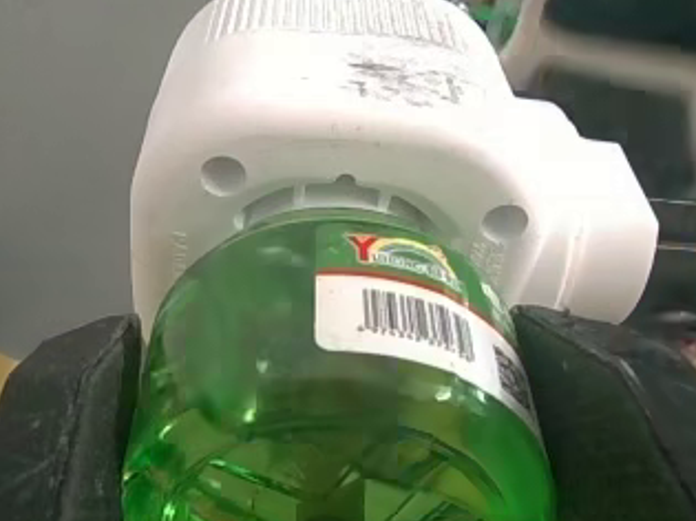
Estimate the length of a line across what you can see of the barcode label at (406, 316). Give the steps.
Real span ≈ 1.1 cm
Endpoints: (364, 303), (471, 338)
Span in the image = √((471 − 364)² + (338 − 303)²) = 113 px
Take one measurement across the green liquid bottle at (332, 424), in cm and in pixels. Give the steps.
Real span ≈ 3.8 cm
Endpoints: (135, 424), (533, 424)
Span in the image = 533 − 135 = 398 px
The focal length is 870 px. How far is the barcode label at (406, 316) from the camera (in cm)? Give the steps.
Depth = focal length × real span / span in the image = 870 × 1.1 / 113 = 8.5 cm
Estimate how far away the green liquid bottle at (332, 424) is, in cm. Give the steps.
Depth = focal length × real span / span in the image = 870 × 3.8 / 398 = 8.3 cm
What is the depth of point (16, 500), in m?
0.065
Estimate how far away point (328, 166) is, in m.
0.099
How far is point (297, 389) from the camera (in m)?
0.077
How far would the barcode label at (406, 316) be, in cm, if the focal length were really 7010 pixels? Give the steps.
Depth = focal length × real span / span in the image = 7010 × 1.1 / 113 = 68.2 cm
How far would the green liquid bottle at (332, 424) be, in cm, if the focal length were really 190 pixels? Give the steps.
Depth = focal length × real span / span in the image = 190 × 3.8 / 398 = 1.8 cm
